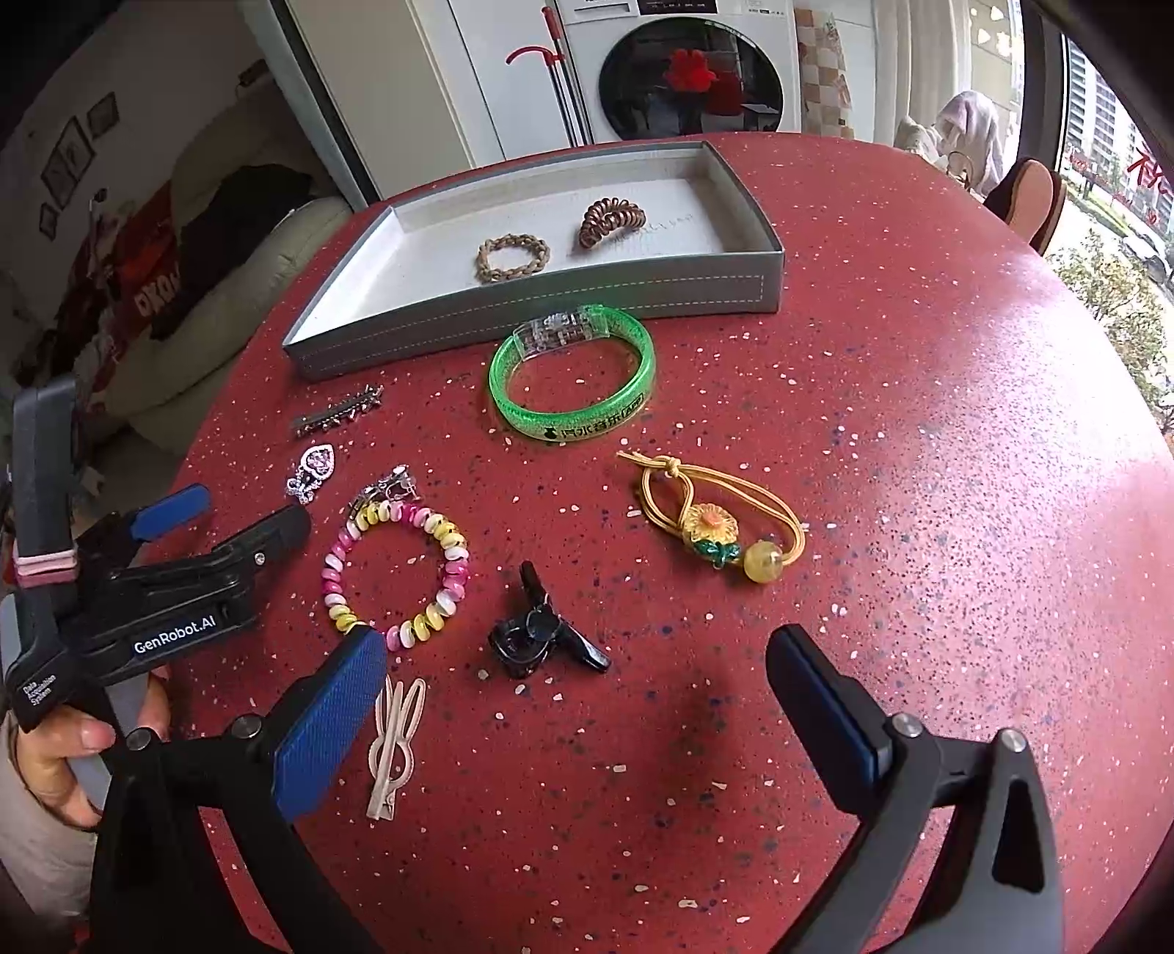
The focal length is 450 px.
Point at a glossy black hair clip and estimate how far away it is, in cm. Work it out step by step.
Location: (523, 641)
Edges: (504, 665), (563, 618)
Size in the image = sqrt((563 - 504)^2 + (665 - 618)^2) = 75 px
Real size: about 2.2 cm
Depth = focal length * real size / size in the image = 450 * 2.2 / 75 = 13.2 cm
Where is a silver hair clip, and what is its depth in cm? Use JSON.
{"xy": [348, 409], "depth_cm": 22.5}
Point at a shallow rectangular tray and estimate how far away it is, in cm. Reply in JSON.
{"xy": [405, 293], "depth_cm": 28.1}
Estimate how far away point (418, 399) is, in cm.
22.1
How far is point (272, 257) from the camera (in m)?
0.700
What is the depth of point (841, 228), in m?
0.232
